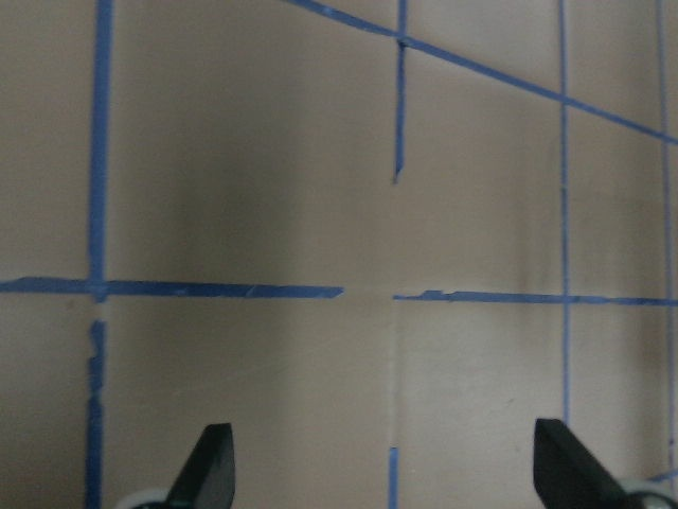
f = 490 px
The point at (150, 297) lies at roughly 336 millimeters from the camera.
Along the camera's viewing axis, the point at (598, 54) is 609 millimeters out.
The point at (518, 156) sits 534 millimeters from the camera.
From the viewpoint, the point at (367, 380) is farther than the point at (6, 160) by approximately 133 millimeters.
The point at (208, 414) lies at roughly 355 millimeters from the camera.
The point at (67, 159) lies at roughly 311 millimeters from the camera.
